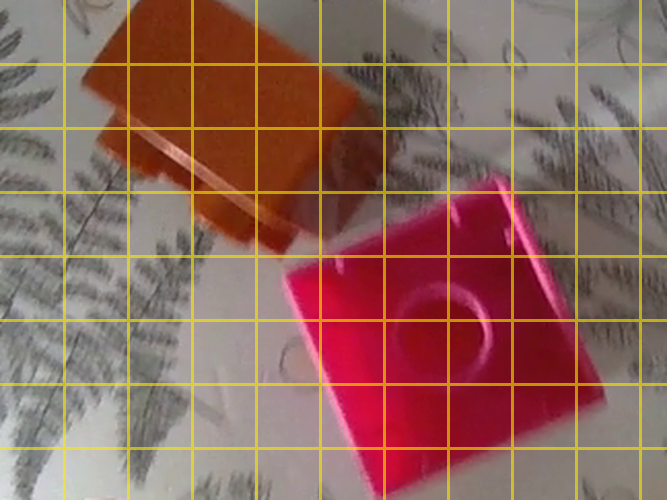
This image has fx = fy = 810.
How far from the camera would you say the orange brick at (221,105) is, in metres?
Approx. 0.099m
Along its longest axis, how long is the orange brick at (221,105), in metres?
Approx. 0.041m
